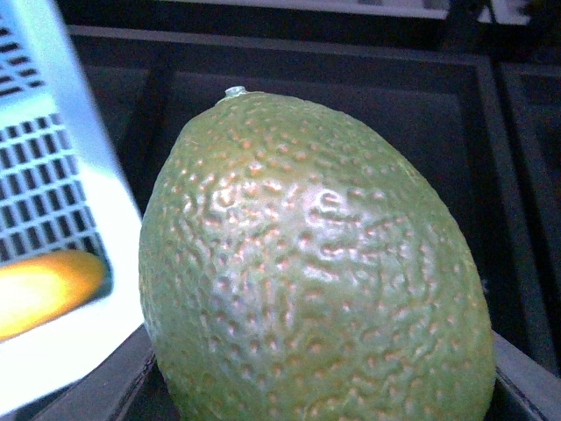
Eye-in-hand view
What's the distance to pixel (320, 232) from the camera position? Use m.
0.057
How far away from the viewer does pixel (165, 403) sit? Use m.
0.074
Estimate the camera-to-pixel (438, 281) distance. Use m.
0.060
